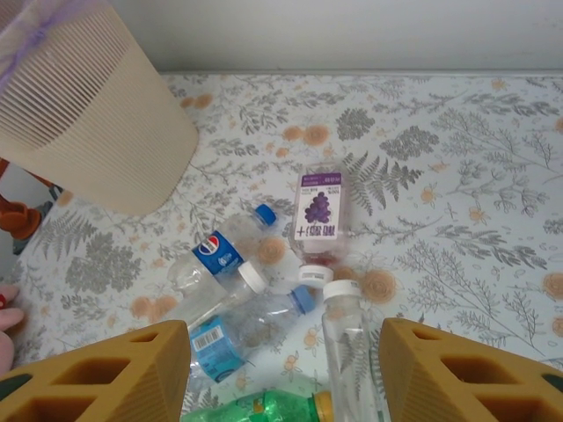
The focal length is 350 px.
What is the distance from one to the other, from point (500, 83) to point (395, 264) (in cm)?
29.3

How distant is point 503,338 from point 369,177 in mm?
237

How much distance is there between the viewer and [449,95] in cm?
48.5

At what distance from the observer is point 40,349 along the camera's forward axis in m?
0.52

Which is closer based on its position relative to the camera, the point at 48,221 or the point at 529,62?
the point at 529,62

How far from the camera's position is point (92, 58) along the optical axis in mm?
407

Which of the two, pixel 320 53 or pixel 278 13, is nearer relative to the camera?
pixel 278 13

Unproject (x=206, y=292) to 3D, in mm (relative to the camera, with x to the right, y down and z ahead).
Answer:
(-89, 96, 404)

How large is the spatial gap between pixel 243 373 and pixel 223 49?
0.60 metres

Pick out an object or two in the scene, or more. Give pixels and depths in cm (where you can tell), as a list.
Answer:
- blue-labelled bottle (215, 255): 42.5 cm
- bin (88, 123): 42.3 cm
- green bottle (264, 409)
- purple-labelled bottle (318, 211): 42.2 cm
- bench (457, 176): 42.6 cm
- clear white-capped bottle (347, 338)

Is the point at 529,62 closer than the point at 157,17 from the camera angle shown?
Yes

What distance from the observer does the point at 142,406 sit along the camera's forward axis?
66mm

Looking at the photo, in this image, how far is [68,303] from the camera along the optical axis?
54.6 cm

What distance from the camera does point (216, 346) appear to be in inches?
13.91

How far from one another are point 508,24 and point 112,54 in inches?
20.49

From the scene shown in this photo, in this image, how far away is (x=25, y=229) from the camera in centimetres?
71.3

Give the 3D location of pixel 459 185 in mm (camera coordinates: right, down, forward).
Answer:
(216, -30, 420)

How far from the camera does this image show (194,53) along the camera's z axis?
0.74 meters
